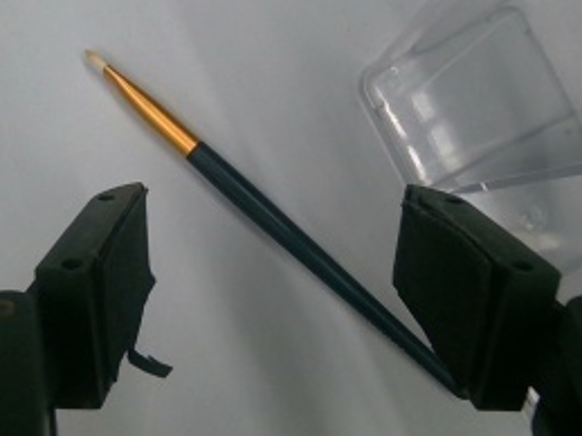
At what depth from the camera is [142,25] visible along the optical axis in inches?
5.71

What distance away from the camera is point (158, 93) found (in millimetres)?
145

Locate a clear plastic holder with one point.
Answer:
[535, 86]

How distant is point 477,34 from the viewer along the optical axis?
6.26 inches

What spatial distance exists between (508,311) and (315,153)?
87mm

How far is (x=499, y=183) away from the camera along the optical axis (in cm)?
15.8

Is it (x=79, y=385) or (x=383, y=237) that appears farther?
(x=383, y=237)

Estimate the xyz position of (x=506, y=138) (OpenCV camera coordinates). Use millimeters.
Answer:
(66, -25, 159)

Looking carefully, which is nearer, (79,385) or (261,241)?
(79,385)

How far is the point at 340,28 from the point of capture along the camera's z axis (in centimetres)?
15.4

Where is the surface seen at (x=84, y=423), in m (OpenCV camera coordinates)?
(-0.062, 0.062, 0.141)

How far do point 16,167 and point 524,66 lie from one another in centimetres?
16.0

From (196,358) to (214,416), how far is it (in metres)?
0.018

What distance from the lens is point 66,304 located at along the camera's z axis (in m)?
0.060

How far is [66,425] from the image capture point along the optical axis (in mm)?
140

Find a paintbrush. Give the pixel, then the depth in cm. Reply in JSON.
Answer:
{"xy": [255, 203], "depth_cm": 14.3}

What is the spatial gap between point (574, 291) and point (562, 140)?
0.047 metres

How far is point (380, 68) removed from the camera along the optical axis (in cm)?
15.5

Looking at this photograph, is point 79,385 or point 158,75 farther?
point 158,75
